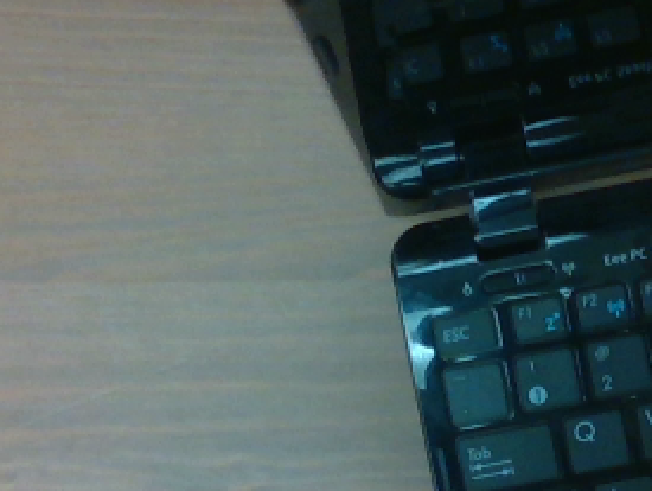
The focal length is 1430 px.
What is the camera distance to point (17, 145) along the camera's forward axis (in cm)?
38.9

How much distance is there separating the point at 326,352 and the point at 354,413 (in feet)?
0.058

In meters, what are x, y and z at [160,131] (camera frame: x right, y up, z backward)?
(-0.044, 0.030, -0.385)

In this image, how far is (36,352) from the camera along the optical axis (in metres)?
0.378

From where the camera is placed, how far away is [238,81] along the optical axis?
385 mm

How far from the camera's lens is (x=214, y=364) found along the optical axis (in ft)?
1.219

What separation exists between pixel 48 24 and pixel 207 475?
0.128 metres

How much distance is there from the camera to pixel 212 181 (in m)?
0.381

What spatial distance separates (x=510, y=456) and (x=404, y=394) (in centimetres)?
7.4

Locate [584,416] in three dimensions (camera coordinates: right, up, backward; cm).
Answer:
(5.3, -3.5, -29.1)

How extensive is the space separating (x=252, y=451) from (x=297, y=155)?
0.257 feet

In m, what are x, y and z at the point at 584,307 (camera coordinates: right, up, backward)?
(0.053, -0.013, -0.294)

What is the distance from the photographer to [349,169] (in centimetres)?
37.8

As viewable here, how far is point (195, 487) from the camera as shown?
0.366 meters

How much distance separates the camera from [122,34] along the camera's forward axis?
39.1 centimetres

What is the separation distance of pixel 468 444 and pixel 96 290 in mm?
127

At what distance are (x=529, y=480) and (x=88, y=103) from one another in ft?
0.547

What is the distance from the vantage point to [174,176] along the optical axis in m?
0.382
